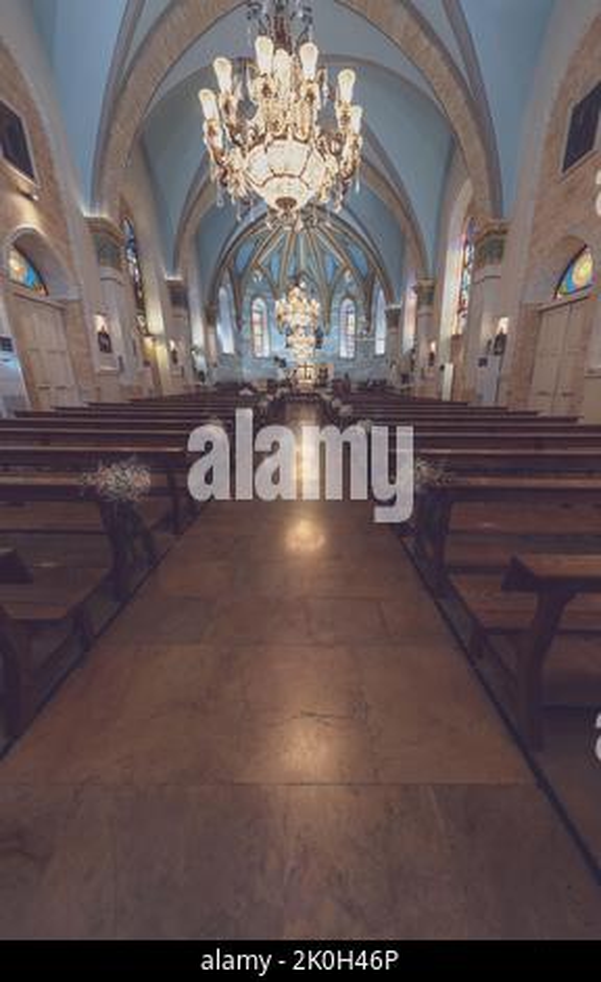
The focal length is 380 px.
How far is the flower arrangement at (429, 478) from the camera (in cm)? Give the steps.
Edges: (419, 457), (419, 493)
Real size ~ 23.3 cm
Size in the image = 493 - 457 = 36 px
Depth = focal length * real size / size in the image = 380 * 23.3 / 36 = 245.9 cm
